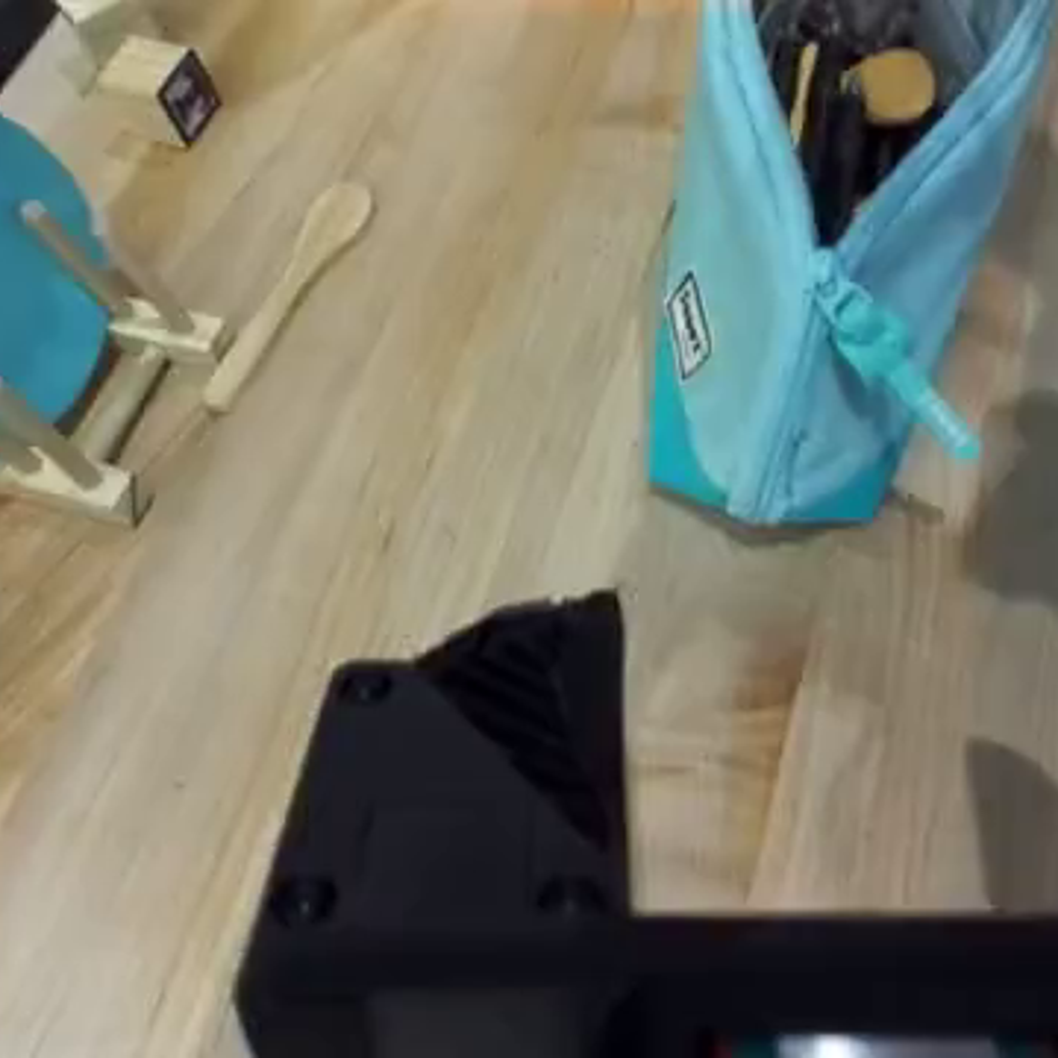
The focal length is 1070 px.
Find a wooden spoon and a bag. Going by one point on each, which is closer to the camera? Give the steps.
Wooden spoon: pixel (339, 210), depth ≈ 43.0 cm
Bag: pixel (803, 327), depth ≈ 28.8 cm
Compare the depths: 28.8 < 43.0
Closer to the camera: bag
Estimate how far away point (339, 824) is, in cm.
13.1
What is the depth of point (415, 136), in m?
0.45
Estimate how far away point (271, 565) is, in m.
0.37
